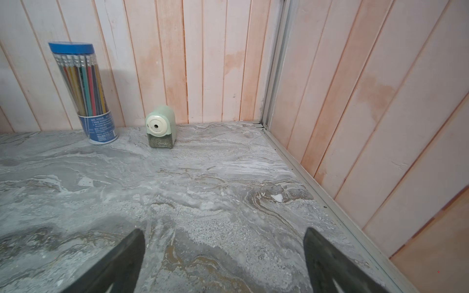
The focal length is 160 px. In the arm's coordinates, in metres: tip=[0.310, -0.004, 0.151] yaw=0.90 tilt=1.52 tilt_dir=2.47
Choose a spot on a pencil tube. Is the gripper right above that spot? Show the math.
Pencil tube: at (80, 91)
Going straight down, the gripper lands: below the image
Offset right in the image ≈ -0.308 m
Offset up in the image ≈ 0.288 m
Image right, in the arm's axes = (cos(yaw), sin(yaw)) = (cos(0.90), sin(0.90)) = (0.622, 0.783)
Image up, in the arm's axes = (-sin(yaw), cos(yaw)) = (-0.783, 0.622)
Move = offset right × image right + offset up × image up = -0.308 × (0.622, 0.783) + 0.288 × (-0.783, 0.622) = (-0.417, -0.062) m
Goal = tip + move = (0.310, -0.004) + (-0.417, -0.062) = (-0.107, -0.066) m
Length of the move = √((-0.417)² + (-0.062)²) = 0.422 m
Lined up (within 0.02 m)? 0.422 ≥ 0.02, so no
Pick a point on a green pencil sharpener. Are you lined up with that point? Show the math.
Green pencil sharpener: at (160, 129)
Going straight down, the gripper lands: below the image
Offset right in the image ≈ -0.152 m
Offset up in the image ≈ 0.283 m
Image right, in the arm's axes = (cos(yaw), sin(yaw)) = (cos(0.90), sin(0.90)) = (0.622, 0.783)
Image up, in the arm's axes = (-sin(yaw), cos(yaw)) = (-0.783, 0.622)
Move = offset right × image right + offset up × image up = -0.152 × (0.622, 0.783) + 0.283 × (-0.783, 0.622) = (-0.316, 0.057) m
Goal = tip + move = (0.310, -0.004) + (-0.316, 0.057) = (-0.006, 0.053) m
Length of the move = √((-0.316)² + 0.057²) = 0.321 m
Lined up (within 0.02 m)? 0.321 ≥ 0.02, so no
